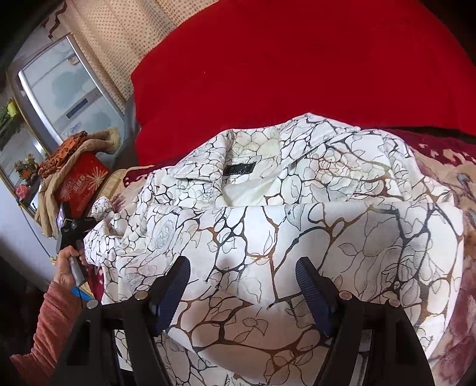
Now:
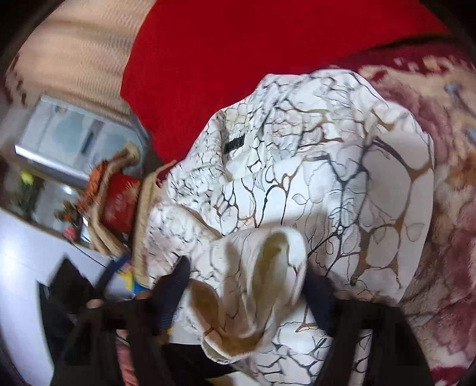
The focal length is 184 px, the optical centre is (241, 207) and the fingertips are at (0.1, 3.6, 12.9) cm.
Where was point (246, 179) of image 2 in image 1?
[272, 209]
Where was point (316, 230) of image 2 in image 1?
[368, 285]
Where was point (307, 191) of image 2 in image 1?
[362, 243]
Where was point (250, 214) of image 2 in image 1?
[265, 252]
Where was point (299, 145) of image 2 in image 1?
[354, 192]
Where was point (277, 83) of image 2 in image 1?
[329, 123]
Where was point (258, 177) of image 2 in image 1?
[295, 211]
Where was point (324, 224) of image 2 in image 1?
[376, 280]
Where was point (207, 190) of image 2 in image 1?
[193, 208]
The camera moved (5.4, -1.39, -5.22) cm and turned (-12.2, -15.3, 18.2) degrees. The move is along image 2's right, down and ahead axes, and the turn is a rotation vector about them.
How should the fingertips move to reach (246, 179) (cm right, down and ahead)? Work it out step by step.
Match in image 1: (272, 209)
Lens distortion: small
With the camera's turn undone = (272, 209) rotated by (12.2, 15.3, -18.2) degrees = (320, 149)
Parallax in x = 320 - 246 = 74 px
Pixels from centre = 320 - 241 = 79 px
Depth = (focal length * move right - pixels from centre * move ahead) / parallax = (184 * 5.4 - 79 * (-5.22)) / 74 = (993.6 - (-412.38)) / 74 = 1405.98 / 74 = 19.0 cm
Right of the camera = (x - centre x) * depth / focal length = (246 - 241) * 19.0 / 184 = 0.5 cm
Down from the camera = (y - centre y) * depth / focal length = (179 - 207) * 19.0 / 184 = -2.9 cm
Offset = (right, down, depth) - fingertips = (0.5, -2.9, 19.0) - (0.1, 3.6, 12.9) = (0.4, -6.5, 6.1) cm
Is that point where the fingertips would close? no
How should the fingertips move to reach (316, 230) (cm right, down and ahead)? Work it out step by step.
Match in image 1: (368, 285)
Lens distortion: too large to triangulate
Depth by eye ~ 11.6 cm
Right of the camera ~ 5.1 cm
Down from the camera ~ 1.5 cm
Offset = (right, down, depth) - fingertips = (5.1, 1.5, 11.6) - (0.1, 3.6, 12.9) = (5.0, -2.1, -1.3) cm
Is that point where the fingertips would close? no
